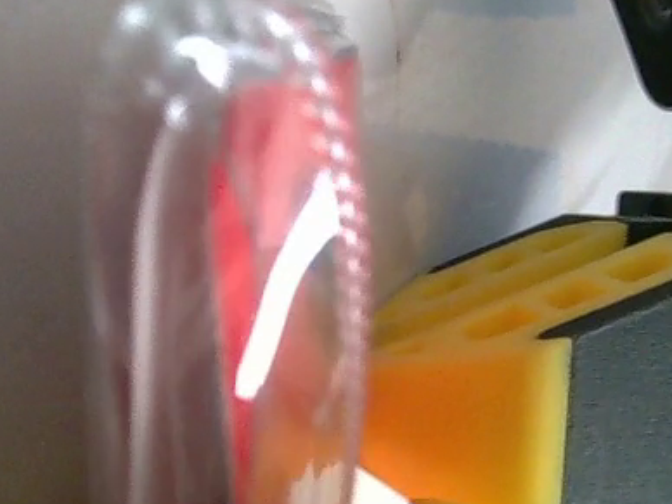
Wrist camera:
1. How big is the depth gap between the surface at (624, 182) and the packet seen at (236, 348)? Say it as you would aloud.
Twenty-one centimetres.
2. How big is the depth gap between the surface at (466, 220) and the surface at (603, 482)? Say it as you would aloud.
Seven centimetres.
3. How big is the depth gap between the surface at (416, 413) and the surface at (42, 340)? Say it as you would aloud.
Three centimetres.
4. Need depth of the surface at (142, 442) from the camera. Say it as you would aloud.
Eight centimetres.
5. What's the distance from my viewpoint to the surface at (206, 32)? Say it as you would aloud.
Eight centimetres.
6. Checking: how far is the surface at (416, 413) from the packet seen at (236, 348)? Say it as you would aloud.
Three centimetres.
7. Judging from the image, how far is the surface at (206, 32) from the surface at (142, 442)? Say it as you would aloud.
Five centimetres.
